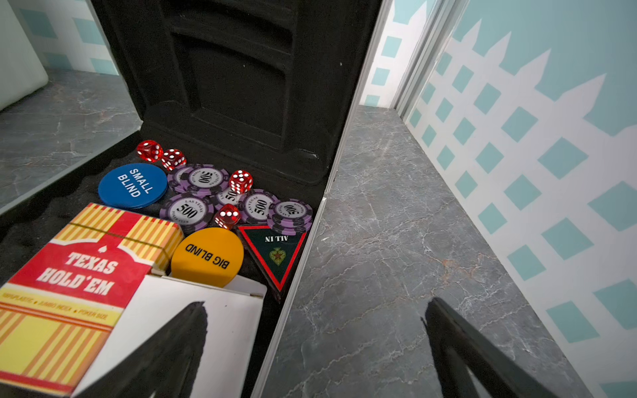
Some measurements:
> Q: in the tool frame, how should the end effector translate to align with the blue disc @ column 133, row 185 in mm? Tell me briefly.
Shift it 158mm left and 6mm up.
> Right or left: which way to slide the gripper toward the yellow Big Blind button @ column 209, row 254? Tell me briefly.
I'm going with left.
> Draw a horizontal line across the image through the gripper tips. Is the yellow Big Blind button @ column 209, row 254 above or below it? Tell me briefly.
The yellow Big Blind button @ column 209, row 254 appears above the gripper tips in the image.
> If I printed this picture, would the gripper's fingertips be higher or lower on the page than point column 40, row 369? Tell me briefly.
The gripper's fingertips are higher in the picture.
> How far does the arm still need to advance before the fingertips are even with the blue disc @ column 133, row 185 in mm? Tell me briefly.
Roughly 113mm.
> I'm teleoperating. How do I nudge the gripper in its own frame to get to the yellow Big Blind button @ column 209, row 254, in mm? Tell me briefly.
The gripper should go 79mm left, 25mm down and 66mm forward.
